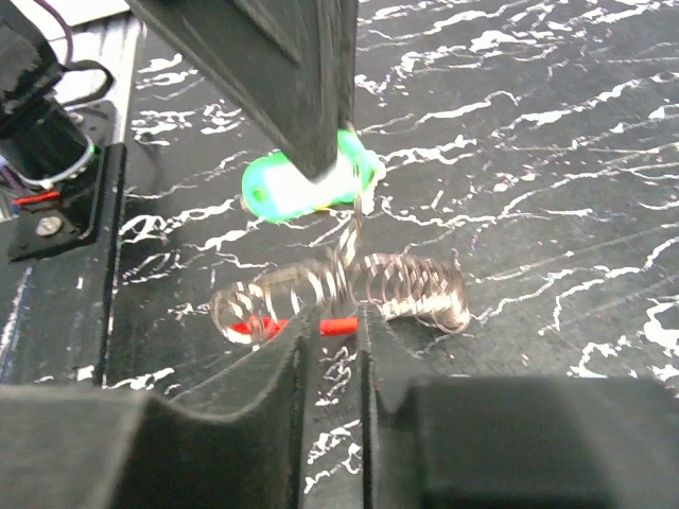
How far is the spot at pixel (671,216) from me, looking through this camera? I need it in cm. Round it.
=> Its depth is about 28 cm.
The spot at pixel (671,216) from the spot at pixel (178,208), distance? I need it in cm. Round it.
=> Around 35 cm.
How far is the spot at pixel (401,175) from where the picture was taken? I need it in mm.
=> Estimated at 342 mm.
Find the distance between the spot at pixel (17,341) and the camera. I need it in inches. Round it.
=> Looks like 13 in.
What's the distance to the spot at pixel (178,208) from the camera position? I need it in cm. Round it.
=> The camera is 37 cm from the spot at pixel (178,208).
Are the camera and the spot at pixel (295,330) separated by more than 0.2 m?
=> no
